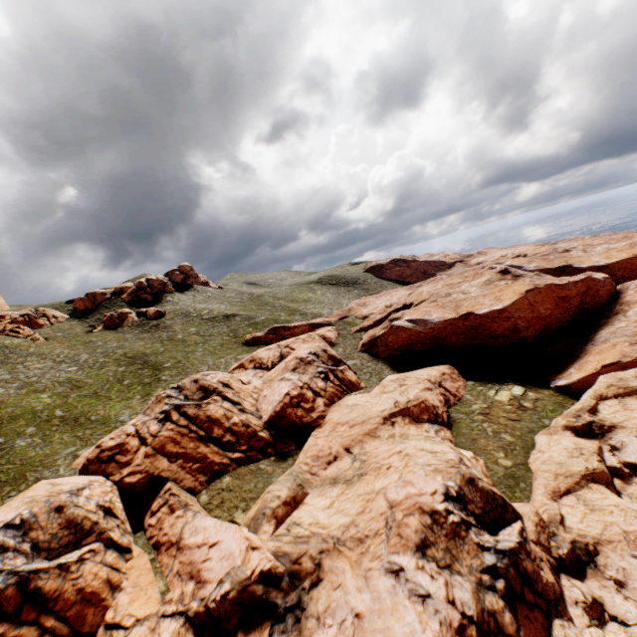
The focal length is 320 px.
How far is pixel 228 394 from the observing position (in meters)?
36.2

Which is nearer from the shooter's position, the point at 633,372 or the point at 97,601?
the point at 97,601

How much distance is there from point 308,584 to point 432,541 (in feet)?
26.7

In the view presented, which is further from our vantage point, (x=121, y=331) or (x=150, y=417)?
(x=121, y=331)

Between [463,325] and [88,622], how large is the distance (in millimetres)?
49230

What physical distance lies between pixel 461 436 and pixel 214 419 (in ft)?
83.7

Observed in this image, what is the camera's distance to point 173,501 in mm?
26484

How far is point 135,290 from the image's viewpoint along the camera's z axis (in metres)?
75.8

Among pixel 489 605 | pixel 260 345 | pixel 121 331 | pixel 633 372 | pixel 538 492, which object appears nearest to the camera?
pixel 489 605

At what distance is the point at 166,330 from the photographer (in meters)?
65.2

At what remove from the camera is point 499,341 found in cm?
4900

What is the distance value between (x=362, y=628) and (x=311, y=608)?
3409mm

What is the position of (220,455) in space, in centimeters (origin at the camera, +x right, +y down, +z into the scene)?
(-960, 1341, 3120)

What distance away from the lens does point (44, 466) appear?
106 ft

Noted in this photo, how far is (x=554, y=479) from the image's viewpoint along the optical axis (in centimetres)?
2502

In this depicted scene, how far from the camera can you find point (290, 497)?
1009 inches

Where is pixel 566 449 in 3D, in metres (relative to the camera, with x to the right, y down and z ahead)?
(21.39, 11.28, 27.44)

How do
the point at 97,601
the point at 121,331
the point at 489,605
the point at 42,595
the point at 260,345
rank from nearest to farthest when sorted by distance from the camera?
the point at 489,605, the point at 42,595, the point at 97,601, the point at 260,345, the point at 121,331

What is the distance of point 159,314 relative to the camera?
2736 inches

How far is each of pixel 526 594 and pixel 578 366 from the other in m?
31.6

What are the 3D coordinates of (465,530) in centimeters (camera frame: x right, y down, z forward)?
(835, 1209, 1812)

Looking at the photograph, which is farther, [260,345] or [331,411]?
[260,345]

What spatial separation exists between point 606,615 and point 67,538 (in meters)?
33.6
